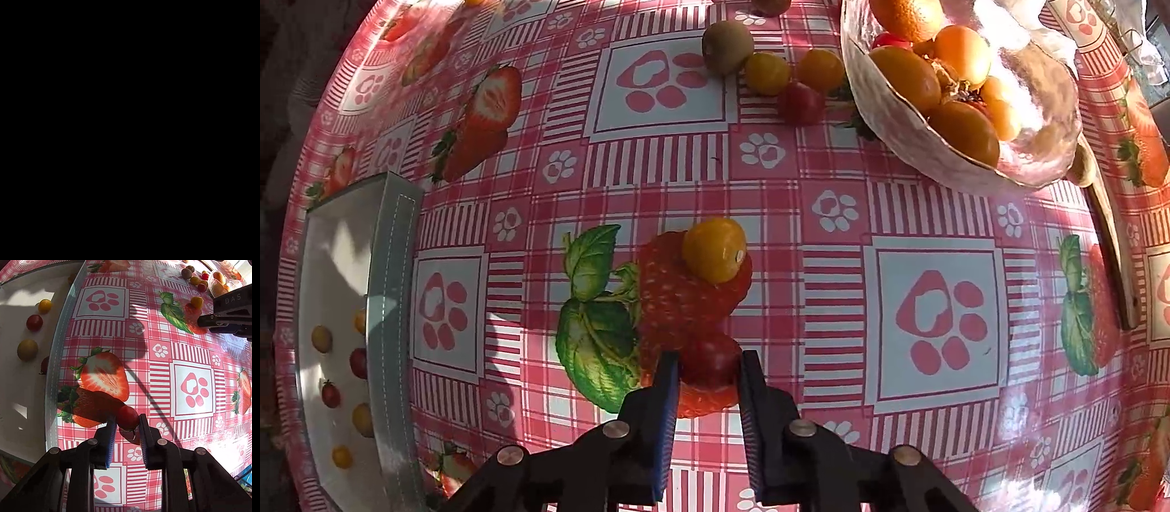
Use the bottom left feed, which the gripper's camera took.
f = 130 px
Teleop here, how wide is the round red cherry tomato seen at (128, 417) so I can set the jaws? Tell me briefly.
Close to 22 millimetres.
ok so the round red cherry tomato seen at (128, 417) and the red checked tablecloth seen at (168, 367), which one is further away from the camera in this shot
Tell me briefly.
the red checked tablecloth
